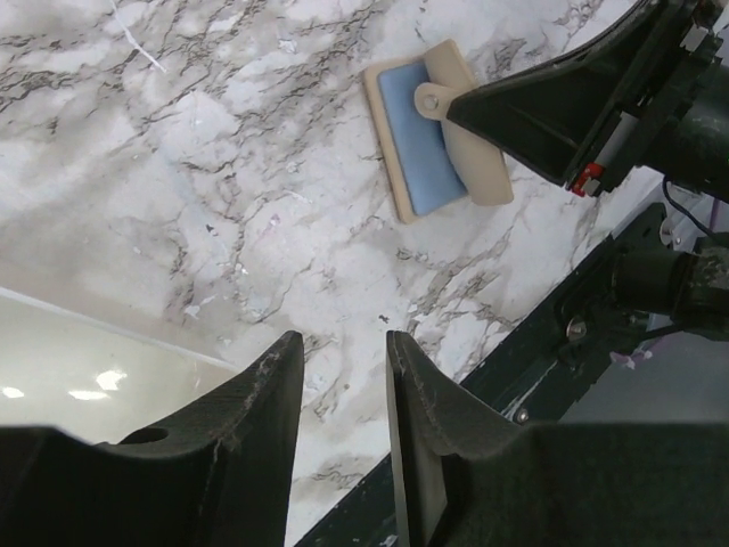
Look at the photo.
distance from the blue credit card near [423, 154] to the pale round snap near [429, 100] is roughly 0.038 m
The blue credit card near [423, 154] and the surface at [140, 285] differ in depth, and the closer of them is the surface at [140, 285].
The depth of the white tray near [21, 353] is 0.232 m.
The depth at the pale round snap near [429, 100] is 0.312 m.
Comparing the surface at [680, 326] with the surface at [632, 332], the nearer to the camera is the surface at [680, 326].
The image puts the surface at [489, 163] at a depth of 0.323 m.
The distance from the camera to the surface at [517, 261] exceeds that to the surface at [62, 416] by 0.174 m.
